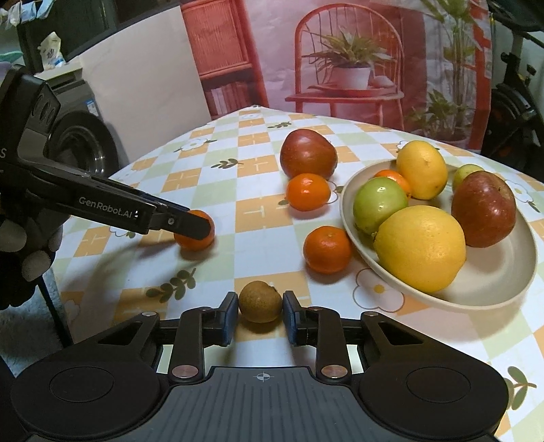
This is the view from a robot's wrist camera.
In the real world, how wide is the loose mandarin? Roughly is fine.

Approx. 0.04 meters

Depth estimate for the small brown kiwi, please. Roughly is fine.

Approx. 0.13 meters

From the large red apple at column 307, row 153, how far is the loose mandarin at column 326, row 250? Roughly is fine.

Approx. 0.11 meters

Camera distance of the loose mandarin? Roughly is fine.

Approx. 0.17 meters

